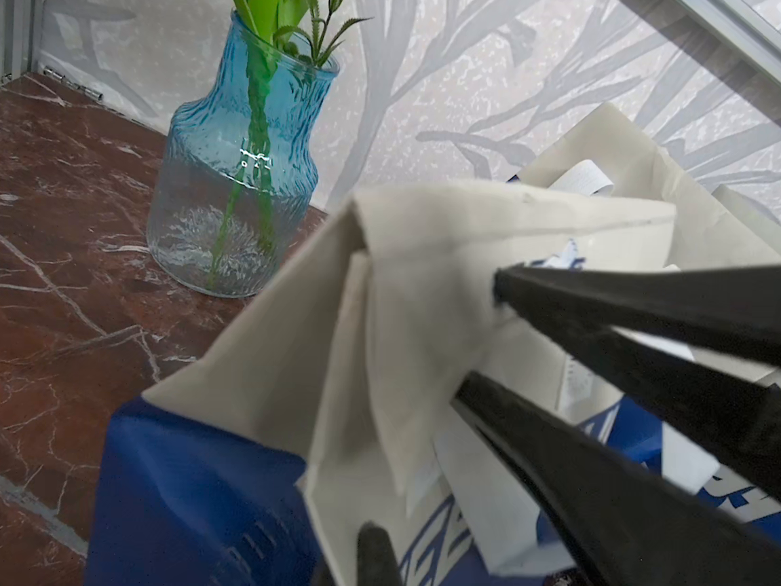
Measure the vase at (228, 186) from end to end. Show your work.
Real size ≈ 19.0 cm
Edge pixels: (182, 282), (291, 56)
Size in the image = √((291 − 182)² + (282 − 56)²) = 251 px
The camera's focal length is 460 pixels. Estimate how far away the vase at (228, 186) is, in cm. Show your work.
Depth = focal length × real size / size in the image = 460 × 19.0 / 251 = 34.8 cm
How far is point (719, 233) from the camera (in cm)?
26.2
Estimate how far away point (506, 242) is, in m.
0.11
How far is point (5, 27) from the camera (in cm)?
47.3
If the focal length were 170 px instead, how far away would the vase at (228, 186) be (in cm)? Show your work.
Depth = focal length × real size / size in the image = 170 × 19.0 / 251 = 12.9 cm
